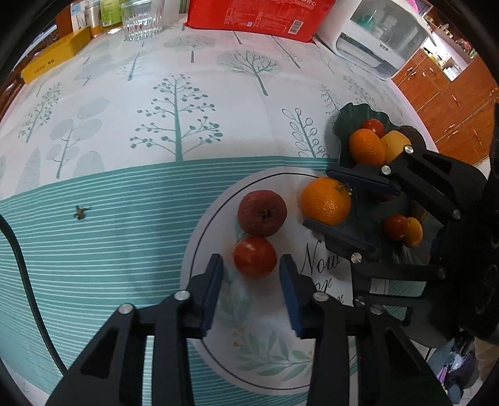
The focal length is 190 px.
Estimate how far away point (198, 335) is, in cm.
6.4
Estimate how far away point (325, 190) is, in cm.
13.2
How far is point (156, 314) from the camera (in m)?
0.07
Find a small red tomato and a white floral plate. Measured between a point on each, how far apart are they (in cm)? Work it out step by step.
Small red tomato: pixel (255, 257), depth ≈ 11.5 cm
White floral plate: pixel (252, 347), depth ≈ 11.4 cm
Gap across the image ≈ 7.1 cm
Depth gap = 11.5 - 11.4 = 0.1 cm
Total distance = √(gap across the image² + depth gap²) = √(7.1² + 0.1²) = 7.1 cm
